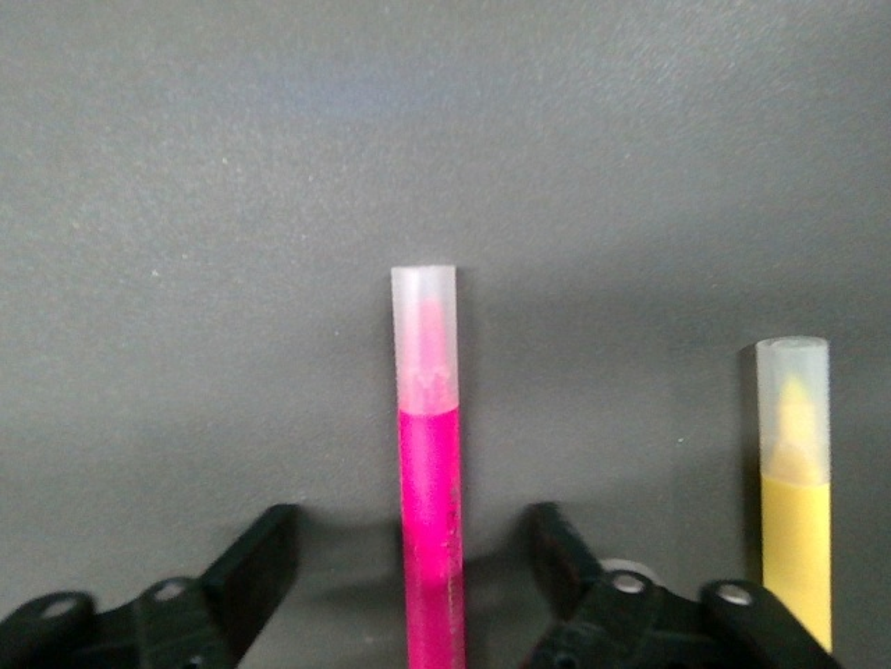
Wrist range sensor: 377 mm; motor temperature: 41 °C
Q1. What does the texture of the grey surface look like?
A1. Finely speckled and slightly grainy

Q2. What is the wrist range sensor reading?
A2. The wrist range sensor reads 377 mm.

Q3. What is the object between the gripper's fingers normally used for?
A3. Drawing, colouring or highlighting

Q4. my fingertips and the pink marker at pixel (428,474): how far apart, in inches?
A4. 1.7 in.

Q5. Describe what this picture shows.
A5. A pink marker and a yellow marker with clear, frosted caps lie on a dark grey surface, with the black fingers of a gripper at the bottom of the view.

